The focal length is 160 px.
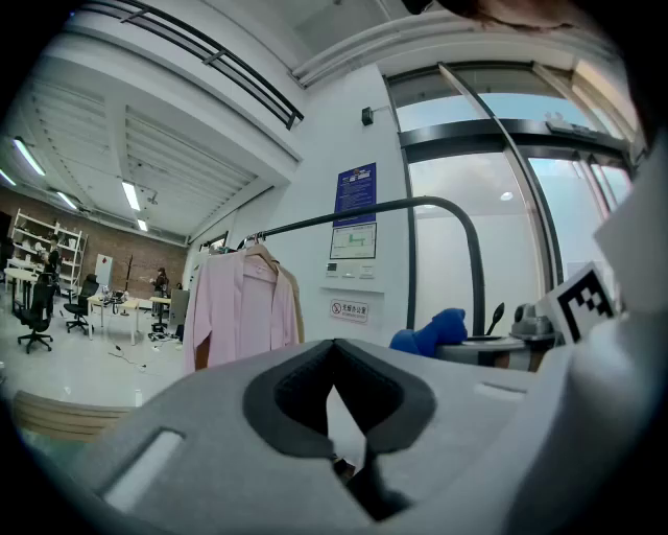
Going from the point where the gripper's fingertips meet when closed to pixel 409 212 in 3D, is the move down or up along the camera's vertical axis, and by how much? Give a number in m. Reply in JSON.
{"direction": "up", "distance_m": 0.420}

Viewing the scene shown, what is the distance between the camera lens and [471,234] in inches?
10.35

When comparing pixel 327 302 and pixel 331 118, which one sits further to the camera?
pixel 331 118

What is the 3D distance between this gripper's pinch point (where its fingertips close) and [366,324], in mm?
775

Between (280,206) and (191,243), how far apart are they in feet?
12.377

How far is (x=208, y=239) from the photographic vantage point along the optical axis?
3068 mm

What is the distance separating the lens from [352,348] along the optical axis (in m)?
0.091

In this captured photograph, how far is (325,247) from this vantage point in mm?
1031

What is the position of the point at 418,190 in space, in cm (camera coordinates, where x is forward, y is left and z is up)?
(111.5, -67.8, 60.6)

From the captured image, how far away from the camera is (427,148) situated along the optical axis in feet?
3.446

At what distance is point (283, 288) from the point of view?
0.745 m

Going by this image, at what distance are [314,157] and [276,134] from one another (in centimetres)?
42.6

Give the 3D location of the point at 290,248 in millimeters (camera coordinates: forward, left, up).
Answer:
(1232, 347, 140)

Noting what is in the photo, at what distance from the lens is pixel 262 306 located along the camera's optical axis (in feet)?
2.123

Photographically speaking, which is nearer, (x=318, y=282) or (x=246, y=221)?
(x=318, y=282)

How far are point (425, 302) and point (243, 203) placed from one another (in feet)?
8.224

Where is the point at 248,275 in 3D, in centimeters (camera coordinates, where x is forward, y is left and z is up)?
(60.6, 35.2, -4.0)

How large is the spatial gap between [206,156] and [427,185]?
7.385 ft

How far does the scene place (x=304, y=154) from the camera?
4.786 feet

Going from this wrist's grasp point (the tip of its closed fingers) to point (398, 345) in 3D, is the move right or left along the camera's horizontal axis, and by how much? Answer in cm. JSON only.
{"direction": "right", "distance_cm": 5.0}

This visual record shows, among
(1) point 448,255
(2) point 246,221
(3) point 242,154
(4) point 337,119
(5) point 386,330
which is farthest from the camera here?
(2) point 246,221

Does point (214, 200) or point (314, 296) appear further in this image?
point (214, 200)

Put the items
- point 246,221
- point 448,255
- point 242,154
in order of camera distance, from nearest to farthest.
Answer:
point 448,255, point 242,154, point 246,221

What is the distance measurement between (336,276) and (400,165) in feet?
2.732

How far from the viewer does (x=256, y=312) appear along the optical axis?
617 millimetres

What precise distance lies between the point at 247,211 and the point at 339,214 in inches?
78.05

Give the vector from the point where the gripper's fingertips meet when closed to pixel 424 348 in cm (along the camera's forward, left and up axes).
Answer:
(0.1, -6.7, -1.5)
